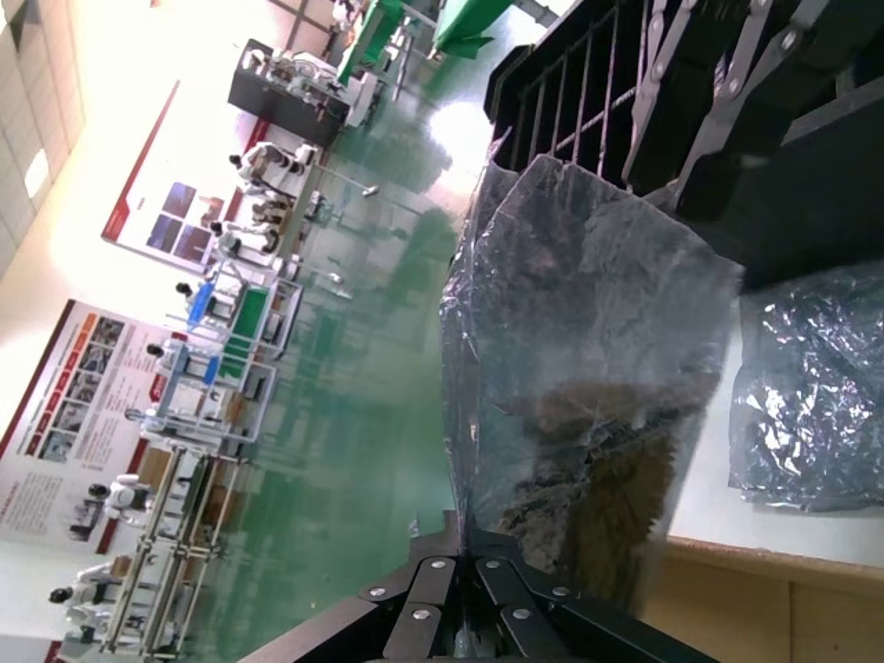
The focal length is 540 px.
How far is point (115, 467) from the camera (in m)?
6.43
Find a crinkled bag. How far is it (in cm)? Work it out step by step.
Position in the image: (815, 388)
Endpoints: (805, 276), (805, 511)
Span in pixels = 511 - 276 = 235 px
Physical span: about 16.5 cm
Depth = focal length * physical span / span in pixels = 540 * 16.5 / 235 = 37.9 cm
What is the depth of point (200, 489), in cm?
587.7
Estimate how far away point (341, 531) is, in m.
3.19
